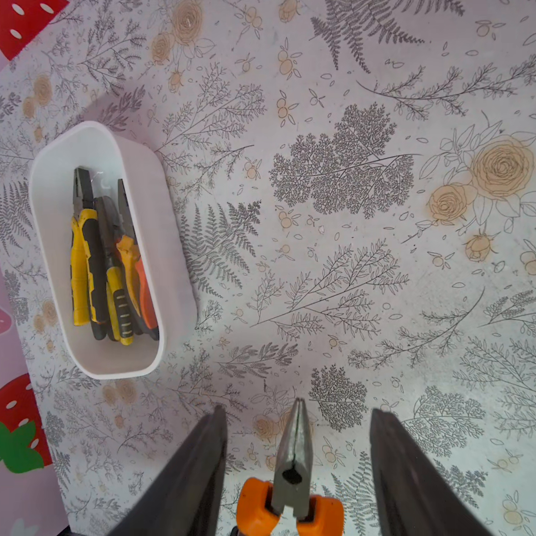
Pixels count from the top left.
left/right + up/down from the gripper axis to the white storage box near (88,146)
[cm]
The alignment correction needed for the white storage box near (88,146) in the gripper frame is 23.4 centimeters left and 4.5 centimeters up.
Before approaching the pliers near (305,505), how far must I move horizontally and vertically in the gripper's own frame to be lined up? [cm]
The in-plane displacement from the gripper axis to the pliers near (305,505) amounts to 0.5 centimeters right and 7.9 centimeters down.
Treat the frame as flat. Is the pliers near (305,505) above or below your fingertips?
The pliers near (305,505) appears below the fingertips in the frame.
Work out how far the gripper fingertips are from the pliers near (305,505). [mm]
The fingertips are 82 millimeters from the pliers near (305,505).
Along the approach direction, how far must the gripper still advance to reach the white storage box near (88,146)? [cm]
Roughly 29.3 centimeters ahead of the tips.
